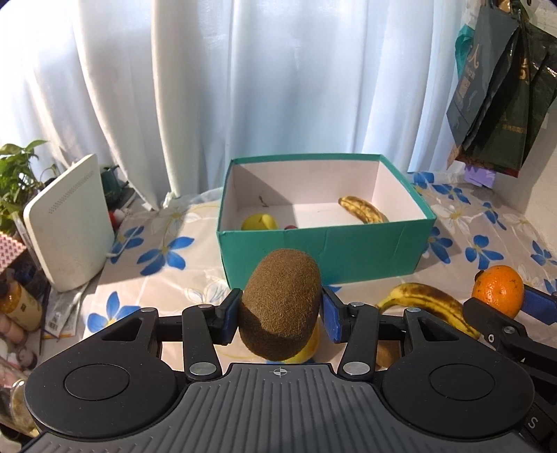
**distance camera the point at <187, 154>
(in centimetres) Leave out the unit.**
52.5

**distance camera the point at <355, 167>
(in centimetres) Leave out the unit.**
47.1

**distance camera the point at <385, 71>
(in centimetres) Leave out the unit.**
48.4

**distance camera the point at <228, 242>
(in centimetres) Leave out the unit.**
29.6

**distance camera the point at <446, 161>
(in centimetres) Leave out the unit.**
68.1

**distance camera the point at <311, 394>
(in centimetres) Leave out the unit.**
5.2

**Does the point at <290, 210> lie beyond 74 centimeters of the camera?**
no

